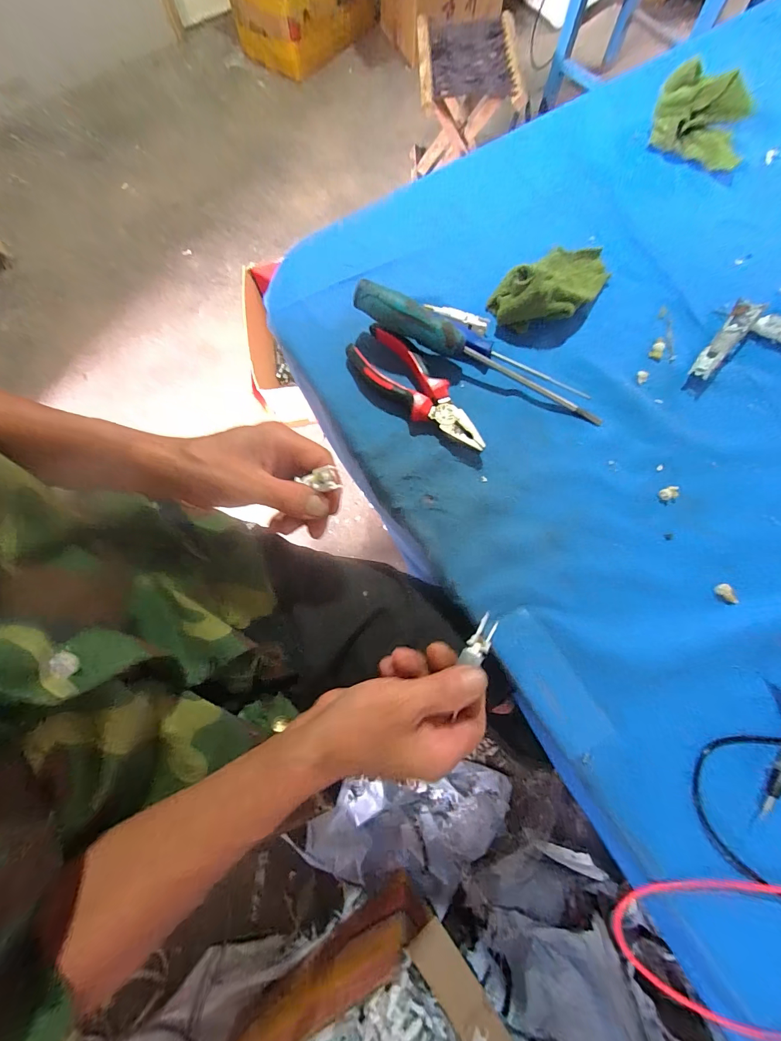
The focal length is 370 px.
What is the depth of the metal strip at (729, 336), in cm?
35.3
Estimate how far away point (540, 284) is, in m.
0.34
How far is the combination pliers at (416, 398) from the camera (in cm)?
34.4
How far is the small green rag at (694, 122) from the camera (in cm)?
40.7
